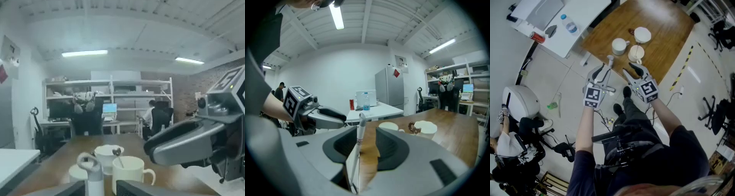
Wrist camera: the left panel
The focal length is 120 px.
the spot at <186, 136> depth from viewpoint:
0.14 m
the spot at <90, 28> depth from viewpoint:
2.65 m
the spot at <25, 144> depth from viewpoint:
1.53 m
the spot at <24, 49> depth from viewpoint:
1.73 m
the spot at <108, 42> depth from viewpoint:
3.34 m
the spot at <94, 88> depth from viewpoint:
4.11 m
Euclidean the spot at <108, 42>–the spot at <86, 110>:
2.56 m
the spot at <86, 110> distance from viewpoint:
1.55 m
